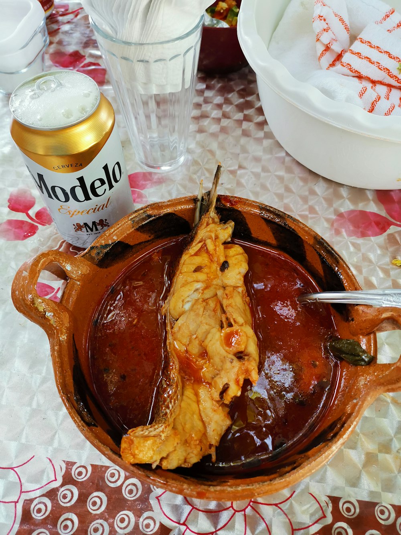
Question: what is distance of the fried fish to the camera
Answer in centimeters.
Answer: approximately 37.4 cm

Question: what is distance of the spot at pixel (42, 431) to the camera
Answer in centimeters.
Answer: approximately 41.2 cm

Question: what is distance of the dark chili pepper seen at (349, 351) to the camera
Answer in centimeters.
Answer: approximately 36.4 cm

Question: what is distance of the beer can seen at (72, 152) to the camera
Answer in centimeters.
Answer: approximately 37.4 cm

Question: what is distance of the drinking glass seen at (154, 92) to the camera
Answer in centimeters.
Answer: approximately 48.0 cm

